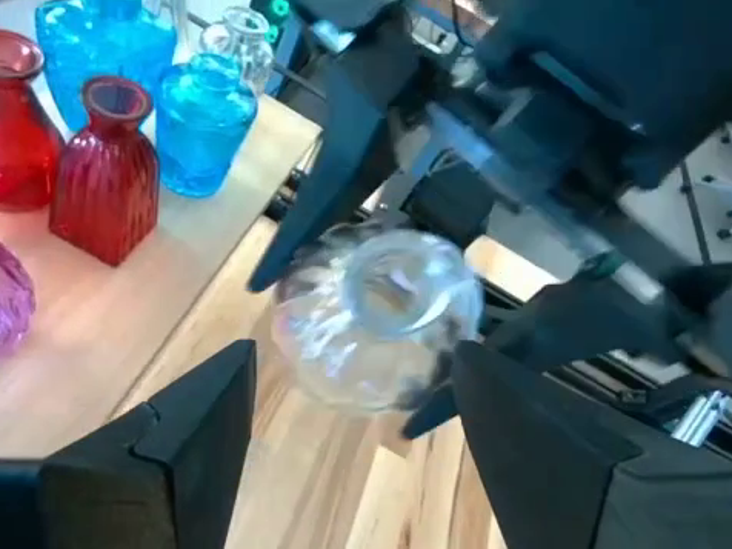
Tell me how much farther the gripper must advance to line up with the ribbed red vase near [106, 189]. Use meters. 0.191 m
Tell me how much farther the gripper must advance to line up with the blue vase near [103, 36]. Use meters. 0.247 m
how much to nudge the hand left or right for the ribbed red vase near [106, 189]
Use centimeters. 13.3 cm left
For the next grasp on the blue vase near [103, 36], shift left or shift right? Left
